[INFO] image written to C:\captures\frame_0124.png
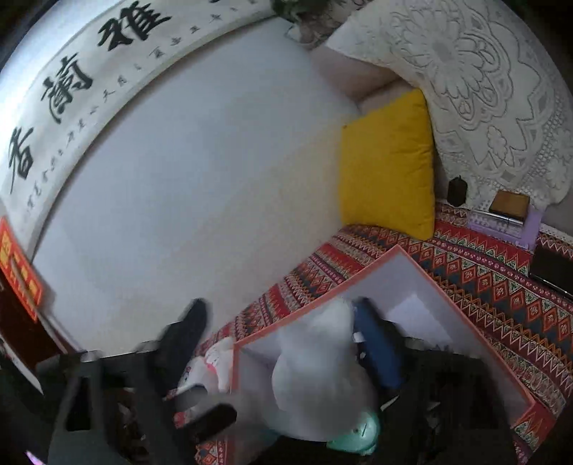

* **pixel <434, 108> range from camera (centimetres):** 34.3
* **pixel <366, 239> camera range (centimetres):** 58.8
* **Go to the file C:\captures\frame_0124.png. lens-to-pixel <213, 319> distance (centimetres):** 75.5
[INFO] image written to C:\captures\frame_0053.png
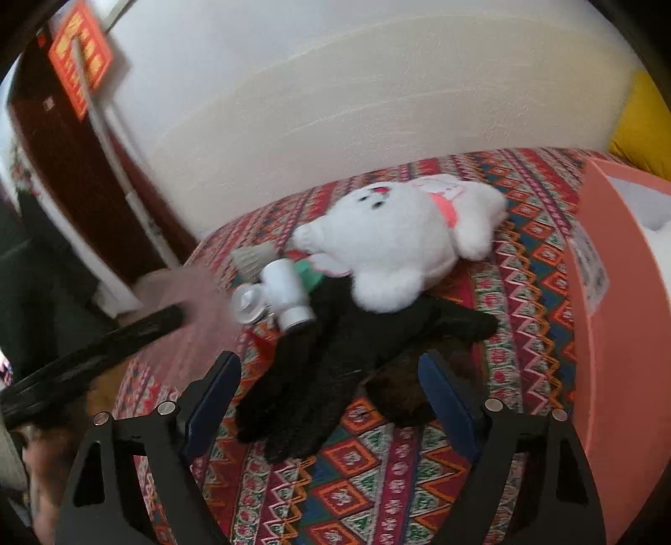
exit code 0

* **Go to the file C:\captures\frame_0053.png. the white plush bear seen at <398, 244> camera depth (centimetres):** 19.8
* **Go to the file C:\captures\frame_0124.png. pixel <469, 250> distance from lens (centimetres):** 31.1
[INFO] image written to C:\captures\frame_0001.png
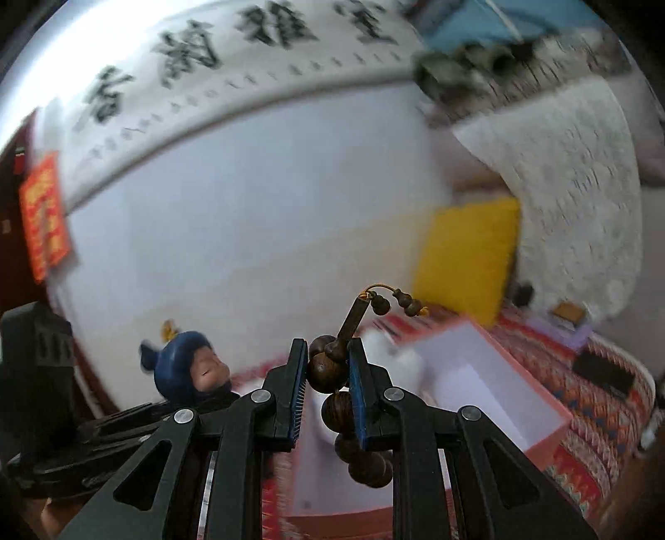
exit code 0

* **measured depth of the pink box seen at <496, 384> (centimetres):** 34.6
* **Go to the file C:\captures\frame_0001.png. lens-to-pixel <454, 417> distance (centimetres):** 6.6
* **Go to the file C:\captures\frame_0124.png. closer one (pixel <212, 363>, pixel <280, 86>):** pixel <212, 363>
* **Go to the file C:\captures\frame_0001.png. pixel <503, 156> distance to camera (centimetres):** 51.6
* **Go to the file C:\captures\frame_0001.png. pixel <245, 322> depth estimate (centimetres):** 81.2
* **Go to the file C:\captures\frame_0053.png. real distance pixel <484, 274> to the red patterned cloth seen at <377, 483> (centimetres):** 21.9
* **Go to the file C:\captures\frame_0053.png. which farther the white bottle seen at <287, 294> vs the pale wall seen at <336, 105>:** pale wall
